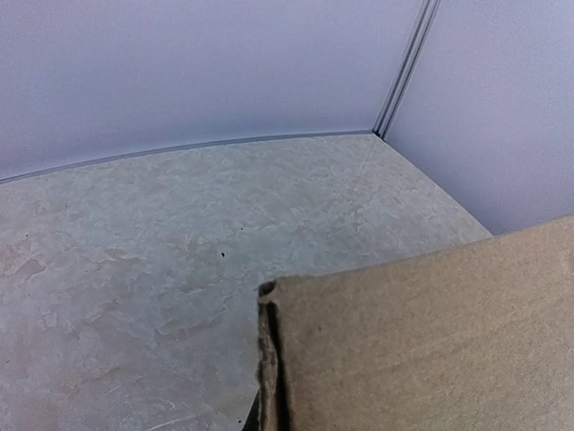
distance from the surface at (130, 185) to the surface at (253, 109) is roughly 292 mm
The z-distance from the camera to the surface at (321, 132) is 756 mm.
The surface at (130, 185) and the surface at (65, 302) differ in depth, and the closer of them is the surface at (65, 302).
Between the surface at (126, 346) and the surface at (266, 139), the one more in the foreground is the surface at (126, 346).
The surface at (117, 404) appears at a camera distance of 216 mm.
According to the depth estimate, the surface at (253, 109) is 604 mm from the camera.
